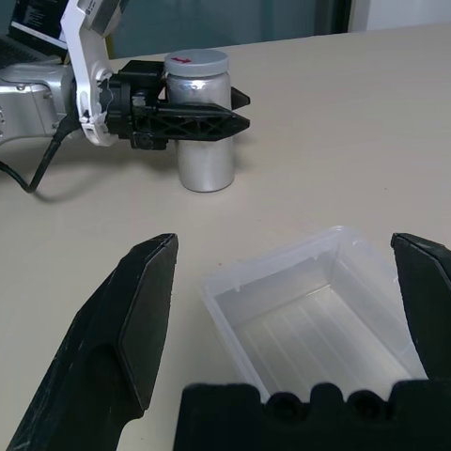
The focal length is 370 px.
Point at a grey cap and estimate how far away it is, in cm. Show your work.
Position in the image: (199, 61)
Opposite edges: (164, 62), (227, 62)
Size in the image = 227 − 164 = 63 px
Real size ≈ 4.9 cm
Depth = focal length × real size ÷ size in the image = 370 × 4.9 ÷ 63 = 28.8 cm
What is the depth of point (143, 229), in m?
0.32
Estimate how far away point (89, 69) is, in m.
0.28
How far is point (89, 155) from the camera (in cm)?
41.3
